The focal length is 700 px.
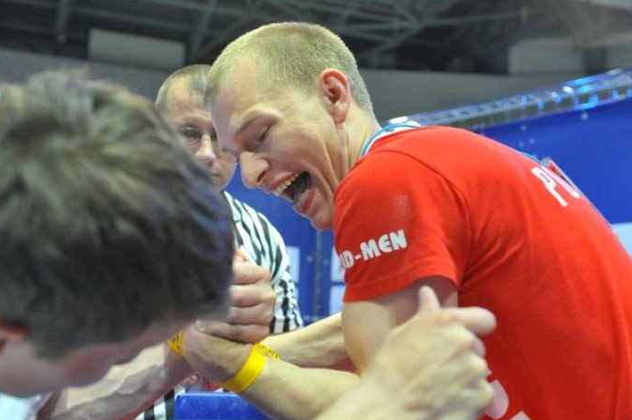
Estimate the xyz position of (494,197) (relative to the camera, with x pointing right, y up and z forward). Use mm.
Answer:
(289, 20, 1118)

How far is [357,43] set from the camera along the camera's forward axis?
38.8ft

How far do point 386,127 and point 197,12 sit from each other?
32.4 feet

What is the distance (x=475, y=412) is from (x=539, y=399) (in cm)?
43

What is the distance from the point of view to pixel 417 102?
11.2m

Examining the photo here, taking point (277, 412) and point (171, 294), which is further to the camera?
point (277, 412)

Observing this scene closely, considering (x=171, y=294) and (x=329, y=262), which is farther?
(x=329, y=262)

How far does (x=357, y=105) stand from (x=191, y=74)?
39.2 inches

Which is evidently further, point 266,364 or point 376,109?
point 376,109

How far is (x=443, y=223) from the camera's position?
1052mm

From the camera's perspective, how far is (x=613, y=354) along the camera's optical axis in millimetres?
1097

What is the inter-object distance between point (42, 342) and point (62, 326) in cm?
3

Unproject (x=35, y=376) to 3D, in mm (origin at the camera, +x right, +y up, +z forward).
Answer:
(-278, -166, 695)

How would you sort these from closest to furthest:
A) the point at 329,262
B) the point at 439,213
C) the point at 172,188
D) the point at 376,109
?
the point at 172,188
the point at 439,213
the point at 329,262
the point at 376,109

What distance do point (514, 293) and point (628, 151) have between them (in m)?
2.53

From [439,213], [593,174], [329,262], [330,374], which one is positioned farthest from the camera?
[329,262]

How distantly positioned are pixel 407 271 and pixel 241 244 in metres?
1.63

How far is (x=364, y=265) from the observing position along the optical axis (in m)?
1.07

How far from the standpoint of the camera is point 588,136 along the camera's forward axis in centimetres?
348

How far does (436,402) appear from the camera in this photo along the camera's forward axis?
712mm

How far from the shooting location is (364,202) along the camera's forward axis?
3.50 feet

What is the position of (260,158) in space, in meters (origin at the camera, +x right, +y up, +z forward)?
(-0.13, 0.12, 1.61)

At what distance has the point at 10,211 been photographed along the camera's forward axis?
603mm
